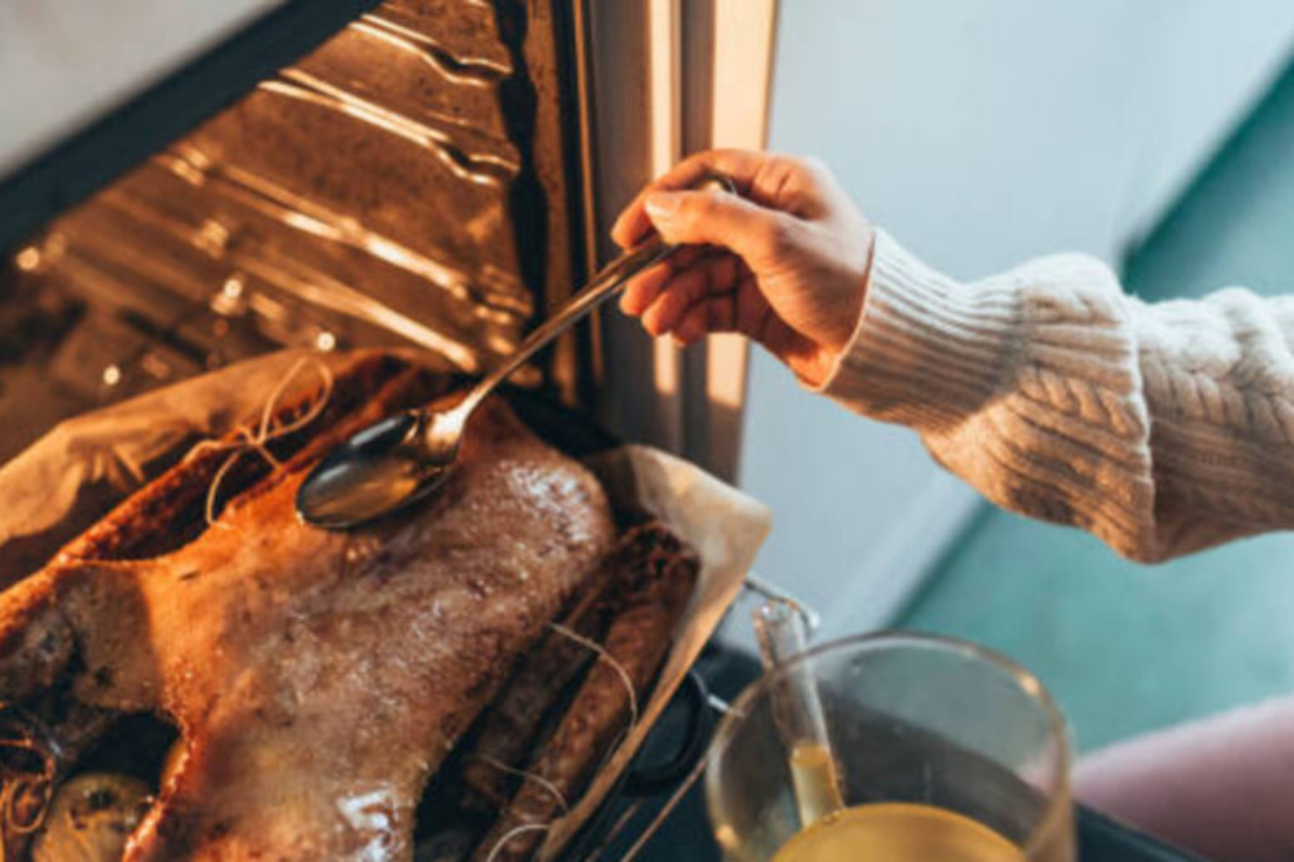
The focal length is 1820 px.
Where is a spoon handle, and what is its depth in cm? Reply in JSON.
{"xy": [584, 304], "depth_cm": 64.5}
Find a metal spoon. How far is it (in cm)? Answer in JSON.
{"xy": [437, 435], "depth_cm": 68.2}
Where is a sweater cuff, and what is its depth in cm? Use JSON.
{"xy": [923, 343], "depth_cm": 66.0}
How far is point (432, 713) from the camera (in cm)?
63.9
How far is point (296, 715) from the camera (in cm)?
62.3
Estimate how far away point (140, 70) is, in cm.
48.6
